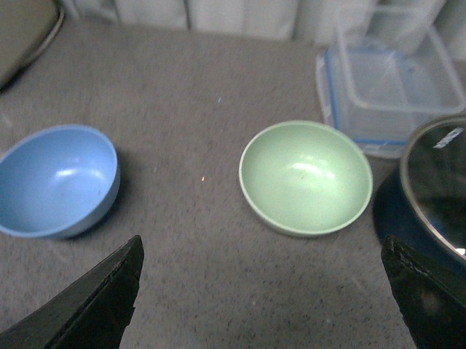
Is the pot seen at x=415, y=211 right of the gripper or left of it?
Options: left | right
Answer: right
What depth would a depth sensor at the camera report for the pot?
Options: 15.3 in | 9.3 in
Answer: 9.3 in
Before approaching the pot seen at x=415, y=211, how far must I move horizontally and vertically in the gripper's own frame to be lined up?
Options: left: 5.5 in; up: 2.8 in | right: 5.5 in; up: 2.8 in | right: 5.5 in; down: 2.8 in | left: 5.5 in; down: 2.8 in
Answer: right: 5.5 in; down: 2.8 in
